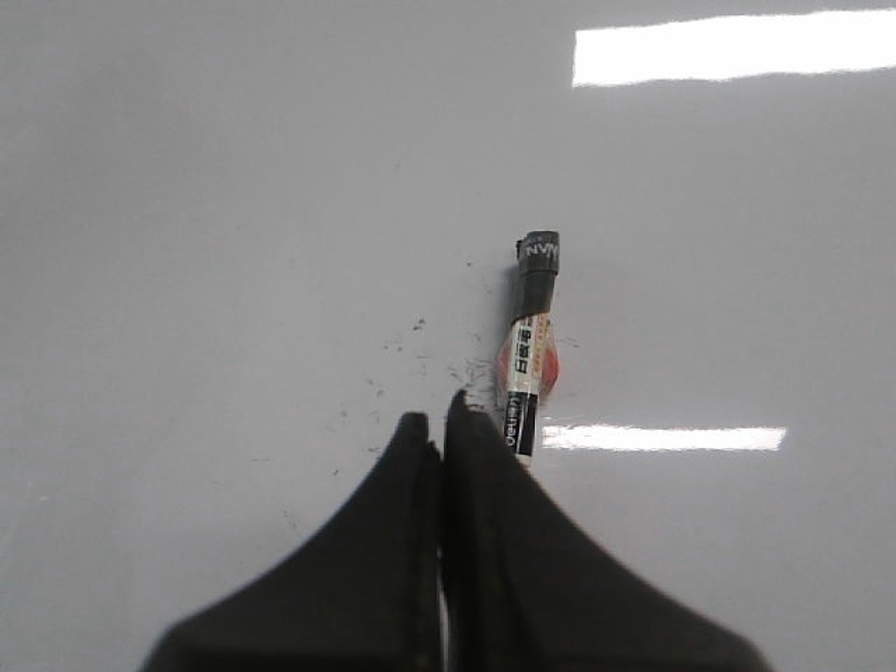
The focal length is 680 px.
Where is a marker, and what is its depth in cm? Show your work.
Pixel: (527, 357)
Endpoints: (504, 348), (552, 348)
Size in the image = 552 - 504 = 48 px
True size ~ 2.2 cm
Distance = focal length * true size / size in the image = 680 * 2.2 / 48 = 31.2 cm
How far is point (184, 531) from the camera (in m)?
0.333
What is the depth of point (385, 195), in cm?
37.2
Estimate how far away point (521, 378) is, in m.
0.313
